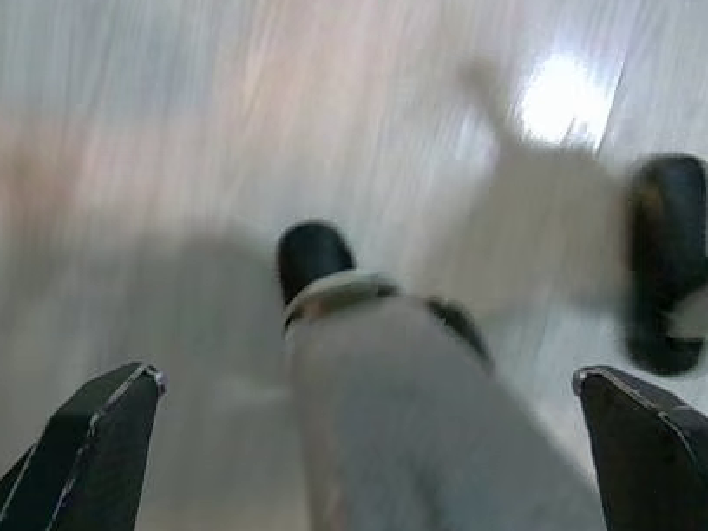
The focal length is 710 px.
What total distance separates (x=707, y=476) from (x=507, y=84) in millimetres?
561

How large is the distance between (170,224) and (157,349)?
0.371 ft

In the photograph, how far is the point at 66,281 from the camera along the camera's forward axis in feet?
2.02

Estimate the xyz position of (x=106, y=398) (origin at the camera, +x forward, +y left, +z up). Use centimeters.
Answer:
(8.8, 3.1, -1.7)

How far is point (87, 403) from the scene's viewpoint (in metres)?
0.09

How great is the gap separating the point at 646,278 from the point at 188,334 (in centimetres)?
39.9

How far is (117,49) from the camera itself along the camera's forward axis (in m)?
0.59

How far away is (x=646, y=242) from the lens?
599 mm

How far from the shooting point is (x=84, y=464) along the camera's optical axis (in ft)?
0.25

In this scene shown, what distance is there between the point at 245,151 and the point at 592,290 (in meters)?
0.33

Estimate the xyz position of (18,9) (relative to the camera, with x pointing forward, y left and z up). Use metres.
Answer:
(0.584, 0.279, 0.212)

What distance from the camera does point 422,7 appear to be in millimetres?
592

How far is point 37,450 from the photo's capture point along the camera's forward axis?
78 mm

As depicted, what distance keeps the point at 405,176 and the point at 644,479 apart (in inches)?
20.95

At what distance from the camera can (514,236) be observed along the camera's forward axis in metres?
0.62

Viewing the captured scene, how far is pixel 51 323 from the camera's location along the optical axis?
0.62 m

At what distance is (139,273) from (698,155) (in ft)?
1.62

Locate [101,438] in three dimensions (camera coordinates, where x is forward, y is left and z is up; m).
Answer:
(0.082, 0.030, -0.020)

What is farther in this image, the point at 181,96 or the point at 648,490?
the point at 181,96

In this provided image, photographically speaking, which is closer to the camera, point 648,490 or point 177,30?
point 648,490

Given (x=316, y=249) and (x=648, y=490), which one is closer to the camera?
(x=648, y=490)
